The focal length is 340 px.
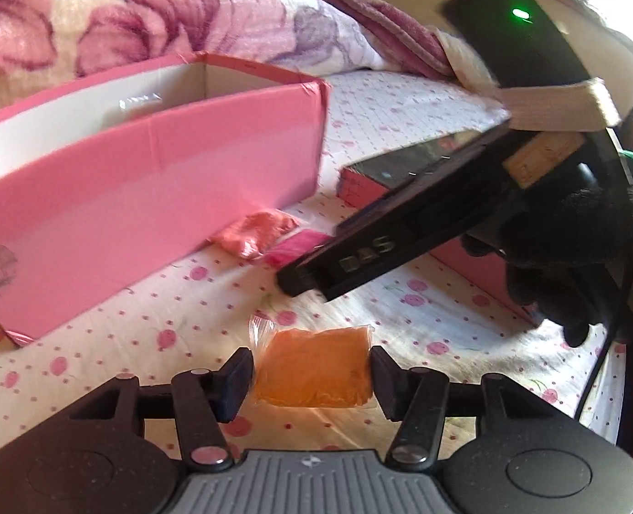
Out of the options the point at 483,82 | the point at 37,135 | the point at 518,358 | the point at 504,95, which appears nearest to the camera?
the point at 504,95

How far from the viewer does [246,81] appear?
0.308 meters

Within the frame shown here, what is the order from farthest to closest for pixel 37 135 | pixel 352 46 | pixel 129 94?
pixel 352 46 → pixel 129 94 → pixel 37 135

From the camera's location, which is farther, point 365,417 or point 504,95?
point 365,417

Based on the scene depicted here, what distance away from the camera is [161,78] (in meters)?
0.310

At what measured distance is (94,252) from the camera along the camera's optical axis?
0.551 feet

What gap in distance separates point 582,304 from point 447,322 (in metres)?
0.090

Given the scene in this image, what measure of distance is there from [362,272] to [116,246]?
0.147 m

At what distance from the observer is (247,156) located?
0.727ft

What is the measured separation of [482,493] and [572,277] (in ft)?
0.394

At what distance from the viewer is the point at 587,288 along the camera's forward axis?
0.118 metres

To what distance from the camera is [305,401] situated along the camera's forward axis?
0.129 m

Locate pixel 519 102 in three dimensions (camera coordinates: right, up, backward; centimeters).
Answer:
(6.2, 4.8, -8.4)

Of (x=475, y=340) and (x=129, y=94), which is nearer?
(x=475, y=340)

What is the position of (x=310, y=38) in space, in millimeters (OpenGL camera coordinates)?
(-9, 406, -541)

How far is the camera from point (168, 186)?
18.7 cm

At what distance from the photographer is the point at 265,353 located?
0.142m

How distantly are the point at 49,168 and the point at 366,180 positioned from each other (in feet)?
0.742

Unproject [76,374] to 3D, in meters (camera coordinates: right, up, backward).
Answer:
(-0.133, -0.064, -0.147)

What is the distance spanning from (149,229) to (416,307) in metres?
0.174

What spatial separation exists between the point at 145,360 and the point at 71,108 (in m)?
0.268

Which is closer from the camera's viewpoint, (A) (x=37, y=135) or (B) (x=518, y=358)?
(B) (x=518, y=358)

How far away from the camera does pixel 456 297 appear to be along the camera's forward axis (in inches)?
8.55
